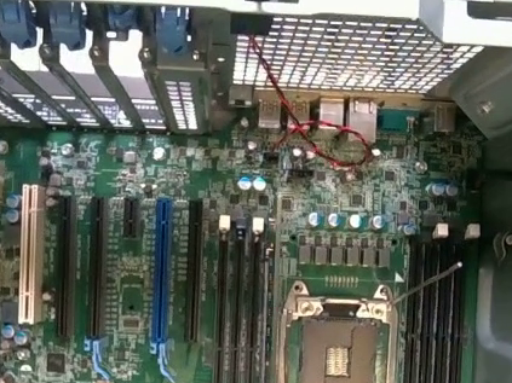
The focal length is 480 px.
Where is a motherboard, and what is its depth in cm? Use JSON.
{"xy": [190, 291], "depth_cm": 30.4}
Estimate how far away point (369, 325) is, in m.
0.311
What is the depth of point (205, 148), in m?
0.308
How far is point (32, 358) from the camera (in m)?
0.307
